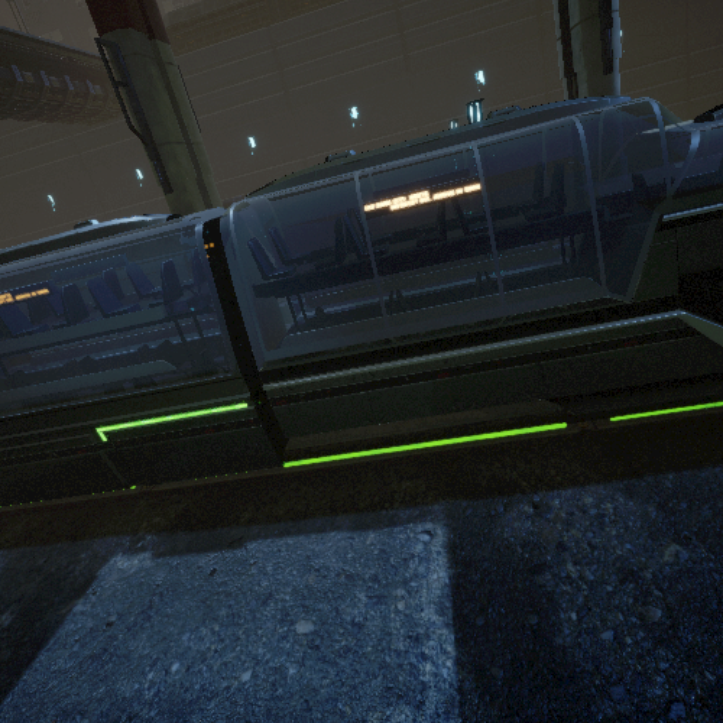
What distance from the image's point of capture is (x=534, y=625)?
248 inches

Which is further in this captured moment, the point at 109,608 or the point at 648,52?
the point at 648,52

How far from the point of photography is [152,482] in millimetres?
9943

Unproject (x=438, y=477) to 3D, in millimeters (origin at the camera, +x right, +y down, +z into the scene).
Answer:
(1539, 2271, 9362)

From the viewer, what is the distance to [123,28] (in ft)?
33.4

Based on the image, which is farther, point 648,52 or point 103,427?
point 648,52

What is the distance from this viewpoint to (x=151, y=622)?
7987 millimetres

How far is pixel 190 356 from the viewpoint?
30.8 ft

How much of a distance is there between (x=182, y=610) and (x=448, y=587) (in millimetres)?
4428

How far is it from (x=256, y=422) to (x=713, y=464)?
313 inches

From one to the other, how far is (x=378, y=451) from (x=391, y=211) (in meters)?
5.39

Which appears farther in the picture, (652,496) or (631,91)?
(631,91)

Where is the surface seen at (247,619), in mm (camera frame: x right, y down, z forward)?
(-1768, 3988, 7544)

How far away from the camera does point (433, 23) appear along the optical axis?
19911 mm

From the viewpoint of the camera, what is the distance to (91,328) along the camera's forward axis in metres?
8.52

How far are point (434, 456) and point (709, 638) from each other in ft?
16.7

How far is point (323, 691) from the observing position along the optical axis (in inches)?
247

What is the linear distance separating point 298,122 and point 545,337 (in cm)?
2024

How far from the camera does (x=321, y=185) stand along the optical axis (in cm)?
2354

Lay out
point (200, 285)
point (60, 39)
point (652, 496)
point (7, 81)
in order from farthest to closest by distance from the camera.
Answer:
1. point (60, 39)
2. point (7, 81)
3. point (200, 285)
4. point (652, 496)

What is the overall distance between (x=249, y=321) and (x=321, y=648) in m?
5.47

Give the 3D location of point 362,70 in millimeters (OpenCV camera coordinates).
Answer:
(34, -13880, 21021)

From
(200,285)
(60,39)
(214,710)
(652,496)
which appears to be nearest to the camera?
(214,710)
